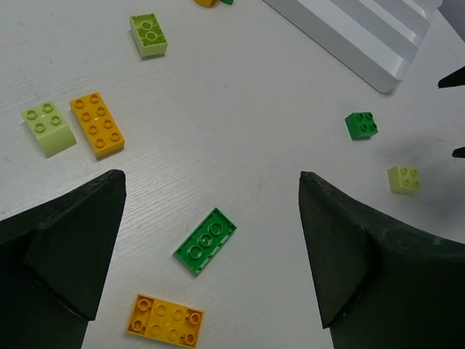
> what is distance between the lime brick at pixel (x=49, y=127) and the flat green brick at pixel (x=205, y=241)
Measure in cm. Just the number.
19.2
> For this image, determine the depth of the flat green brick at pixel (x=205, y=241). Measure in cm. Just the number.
35.5
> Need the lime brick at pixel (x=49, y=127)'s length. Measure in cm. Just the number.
5.0
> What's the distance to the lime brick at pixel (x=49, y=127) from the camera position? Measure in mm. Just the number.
339
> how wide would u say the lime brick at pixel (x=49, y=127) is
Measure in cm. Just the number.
3.3
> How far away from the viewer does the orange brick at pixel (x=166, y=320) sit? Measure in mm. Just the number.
305
